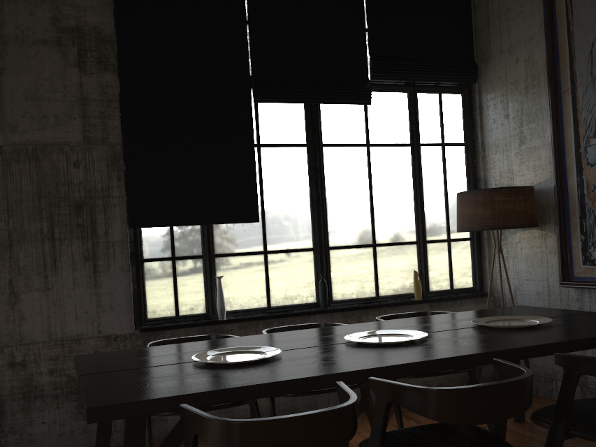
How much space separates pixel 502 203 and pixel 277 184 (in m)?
2.10

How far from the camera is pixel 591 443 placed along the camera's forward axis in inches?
185

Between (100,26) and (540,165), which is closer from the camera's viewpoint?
(100,26)

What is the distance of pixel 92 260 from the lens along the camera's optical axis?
5.28 metres

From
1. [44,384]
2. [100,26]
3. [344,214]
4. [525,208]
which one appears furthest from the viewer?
[344,214]

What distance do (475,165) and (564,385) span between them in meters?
4.05

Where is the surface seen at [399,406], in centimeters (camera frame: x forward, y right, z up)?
(476, 78, -142)

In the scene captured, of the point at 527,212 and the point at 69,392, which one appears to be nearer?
the point at 69,392

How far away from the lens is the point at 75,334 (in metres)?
5.19

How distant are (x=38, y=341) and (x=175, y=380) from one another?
8.52 ft

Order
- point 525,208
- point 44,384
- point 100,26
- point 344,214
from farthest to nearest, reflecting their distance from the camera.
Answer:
1. point 344,214
2. point 525,208
3. point 100,26
4. point 44,384

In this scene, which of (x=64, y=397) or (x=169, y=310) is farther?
(x=169, y=310)

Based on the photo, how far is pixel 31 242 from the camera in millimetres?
5110

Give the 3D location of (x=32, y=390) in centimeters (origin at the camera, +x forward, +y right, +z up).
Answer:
(503, -222, -139)

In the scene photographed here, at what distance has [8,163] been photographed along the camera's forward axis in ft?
16.7

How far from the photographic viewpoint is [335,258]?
6252 millimetres

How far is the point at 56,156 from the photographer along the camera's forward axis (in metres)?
5.23

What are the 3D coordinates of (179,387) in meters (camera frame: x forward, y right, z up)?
(2.87, -0.56, -0.77)

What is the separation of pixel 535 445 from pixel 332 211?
2.81m

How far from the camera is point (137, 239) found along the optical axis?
5.50 metres

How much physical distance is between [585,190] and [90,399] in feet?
15.1

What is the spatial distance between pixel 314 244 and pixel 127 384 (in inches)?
133

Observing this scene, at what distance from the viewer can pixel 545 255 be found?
240 inches
